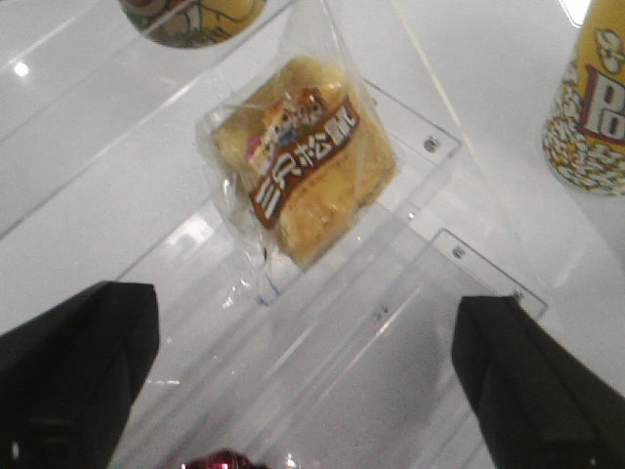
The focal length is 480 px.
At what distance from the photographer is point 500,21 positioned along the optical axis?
1.495 ft

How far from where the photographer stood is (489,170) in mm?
386

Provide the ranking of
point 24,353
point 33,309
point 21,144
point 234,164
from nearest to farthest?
point 24,353
point 21,144
point 234,164
point 33,309

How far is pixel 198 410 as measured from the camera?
32.2 centimetres

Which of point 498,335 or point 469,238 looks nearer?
point 498,335

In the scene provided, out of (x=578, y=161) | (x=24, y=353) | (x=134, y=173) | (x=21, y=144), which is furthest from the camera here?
(x=134, y=173)

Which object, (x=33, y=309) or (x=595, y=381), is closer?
(x=595, y=381)

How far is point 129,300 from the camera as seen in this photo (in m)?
0.099

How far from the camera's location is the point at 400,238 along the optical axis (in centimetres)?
36.6

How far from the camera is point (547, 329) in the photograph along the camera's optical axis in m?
0.325

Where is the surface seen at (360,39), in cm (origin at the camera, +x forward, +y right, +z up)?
(46.8, 4.6, 16.8)

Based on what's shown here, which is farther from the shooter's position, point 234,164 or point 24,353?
point 234,164

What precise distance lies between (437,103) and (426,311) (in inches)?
7.40

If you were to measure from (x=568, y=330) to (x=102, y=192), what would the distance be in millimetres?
377

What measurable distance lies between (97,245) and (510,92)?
0.371 m

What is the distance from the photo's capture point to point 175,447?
0.313 meters

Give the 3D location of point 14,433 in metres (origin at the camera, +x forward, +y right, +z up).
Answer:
(0.063, -0.039, -0.029)

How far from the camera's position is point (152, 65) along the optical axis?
194 mm

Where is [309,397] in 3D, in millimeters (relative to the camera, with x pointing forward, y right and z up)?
(319, -3, -122)

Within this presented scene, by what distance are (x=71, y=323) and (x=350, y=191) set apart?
6.12 inches

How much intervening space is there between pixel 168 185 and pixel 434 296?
237 mm

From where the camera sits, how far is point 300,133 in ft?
0.673

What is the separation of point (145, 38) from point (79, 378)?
153mm
